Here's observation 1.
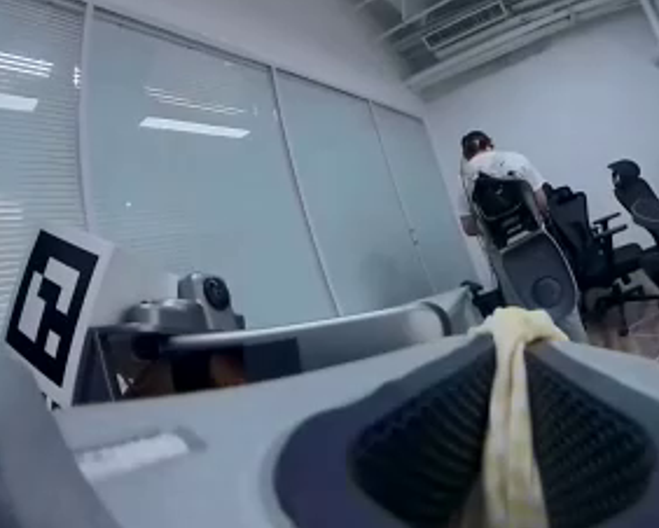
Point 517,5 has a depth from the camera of 8.8 ft.
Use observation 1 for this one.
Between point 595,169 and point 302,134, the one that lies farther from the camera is point 595,169.
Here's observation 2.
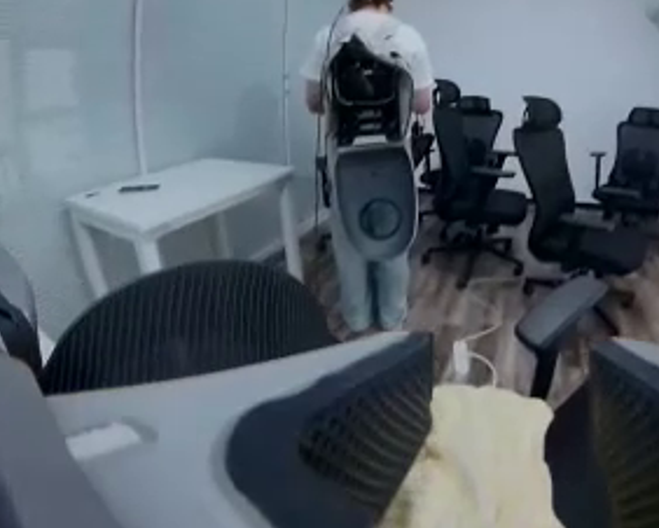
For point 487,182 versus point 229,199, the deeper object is point 487,182.
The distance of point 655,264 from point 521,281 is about 3.8 ft.
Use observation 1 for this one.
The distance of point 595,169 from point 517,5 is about 6.7 ft.
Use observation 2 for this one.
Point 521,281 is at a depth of 6.9 ft.
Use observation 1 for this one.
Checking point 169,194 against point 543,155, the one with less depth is point 169,194.
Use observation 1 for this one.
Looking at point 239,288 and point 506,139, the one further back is point 506,139.
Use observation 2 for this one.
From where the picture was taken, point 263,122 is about 8.2 ft away.
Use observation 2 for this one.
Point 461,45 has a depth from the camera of 9.2 ft.
